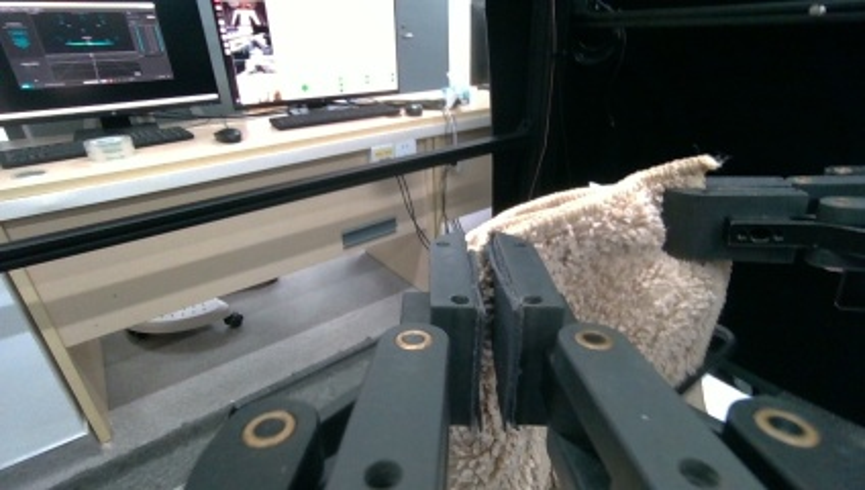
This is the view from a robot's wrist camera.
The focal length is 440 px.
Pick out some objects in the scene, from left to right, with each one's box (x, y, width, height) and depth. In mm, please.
wooden desk: [0, 92, 492, 349], 1086 mm
computer monitor: [0, 0, 218, 127], 1269 mm
black keyboard: [0, 127, 194, 42], 1279 mm
clear tape roll: [84, 135, 51, 26], 1089 mm
computer monitor: [212, 0, 186, 108], 1454 mm
black computer mouse: [214, 127, 29, 16], 1240 mm
black keyboard: [269, 104, 131, 27], 1555 mm

